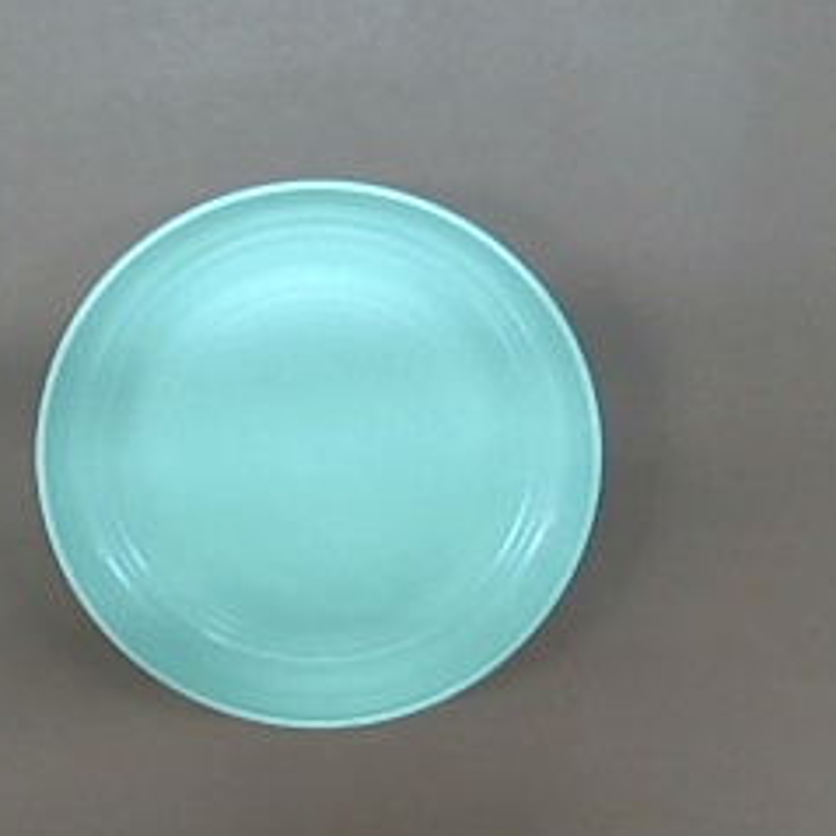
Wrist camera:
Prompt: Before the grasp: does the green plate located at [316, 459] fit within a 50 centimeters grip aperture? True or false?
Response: true

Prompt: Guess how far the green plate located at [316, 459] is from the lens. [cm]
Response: 50.1

